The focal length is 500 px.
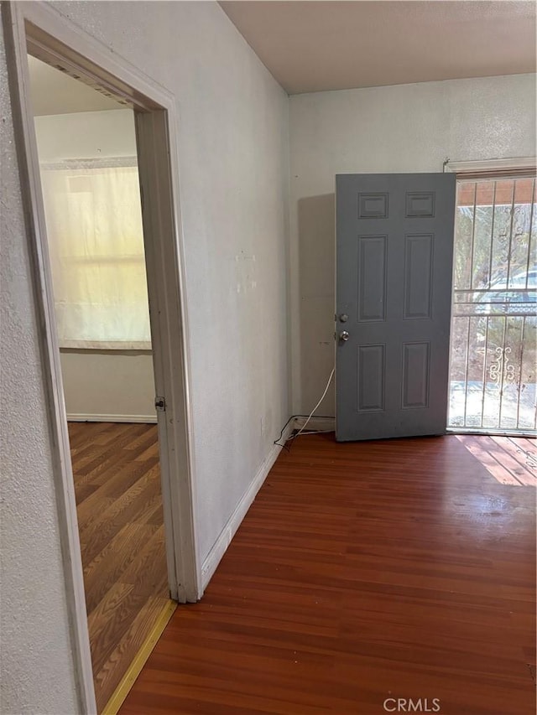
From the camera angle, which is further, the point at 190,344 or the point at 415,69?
the point at 415,69

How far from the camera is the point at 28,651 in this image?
3.64ft

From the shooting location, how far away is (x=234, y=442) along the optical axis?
2.64 metres

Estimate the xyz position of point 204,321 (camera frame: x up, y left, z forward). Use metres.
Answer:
(0.16, 0.28, 2.17)

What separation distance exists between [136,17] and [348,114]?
2532 millimetres

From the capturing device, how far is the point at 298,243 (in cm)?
398

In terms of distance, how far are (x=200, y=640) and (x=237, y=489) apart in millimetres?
874

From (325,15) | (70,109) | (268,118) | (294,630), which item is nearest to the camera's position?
(294,630)

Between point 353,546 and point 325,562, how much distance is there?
202mm

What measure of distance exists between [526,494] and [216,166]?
8.41ft

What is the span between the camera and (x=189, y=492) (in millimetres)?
2029

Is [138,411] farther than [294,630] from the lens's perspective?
Yes

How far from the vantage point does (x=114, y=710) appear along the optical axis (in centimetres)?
162

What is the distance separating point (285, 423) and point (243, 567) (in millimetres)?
1714

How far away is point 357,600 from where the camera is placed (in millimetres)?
2113

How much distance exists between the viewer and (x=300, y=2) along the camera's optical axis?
2312 mm

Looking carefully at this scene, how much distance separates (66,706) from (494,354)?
3.64 metres

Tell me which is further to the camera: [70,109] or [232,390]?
[70,109]

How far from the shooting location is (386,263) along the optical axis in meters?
3.65

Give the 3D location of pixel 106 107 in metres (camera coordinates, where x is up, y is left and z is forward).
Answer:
(2.00, 1.30, 3.97)

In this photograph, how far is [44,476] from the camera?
1165mm

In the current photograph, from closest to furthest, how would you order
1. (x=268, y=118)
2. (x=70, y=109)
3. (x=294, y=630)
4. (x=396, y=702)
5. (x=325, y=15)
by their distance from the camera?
1. (x=396, y=702)
2. (x=294, y=630)
3. (x=325, y=15)
4. (x=268, y=118)
5. (x=70, y=109)

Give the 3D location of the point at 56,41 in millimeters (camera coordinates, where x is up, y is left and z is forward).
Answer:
(752, 503, 1182)
